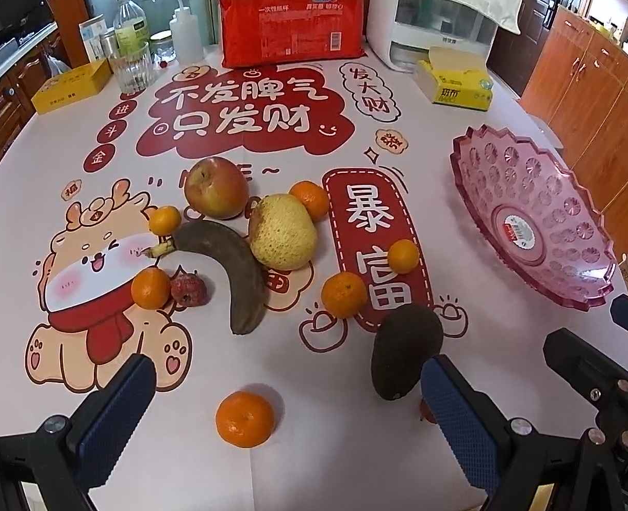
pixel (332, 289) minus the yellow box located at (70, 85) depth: -0.178m
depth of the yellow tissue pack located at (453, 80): 0.480m
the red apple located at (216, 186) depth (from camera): 0.297m
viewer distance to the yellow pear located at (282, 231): 0.260m
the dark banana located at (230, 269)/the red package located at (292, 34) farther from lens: the red package
